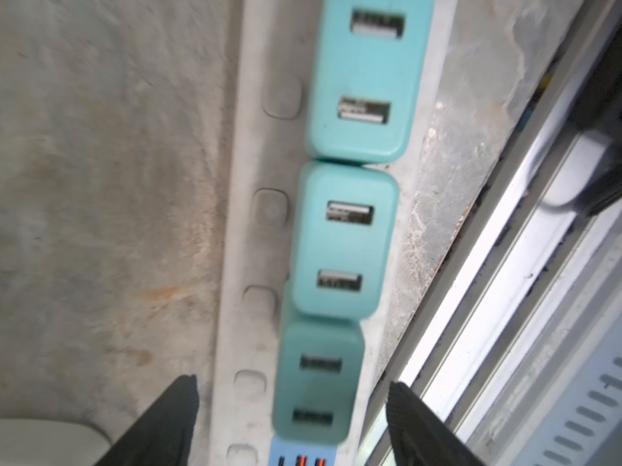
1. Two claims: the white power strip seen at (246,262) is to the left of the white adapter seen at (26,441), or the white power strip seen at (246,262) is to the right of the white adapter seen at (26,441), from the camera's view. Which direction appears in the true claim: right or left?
Right
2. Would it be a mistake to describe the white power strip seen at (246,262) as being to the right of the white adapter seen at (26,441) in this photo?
No
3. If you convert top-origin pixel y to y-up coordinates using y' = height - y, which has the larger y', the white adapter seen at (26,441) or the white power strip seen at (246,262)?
The white power strip
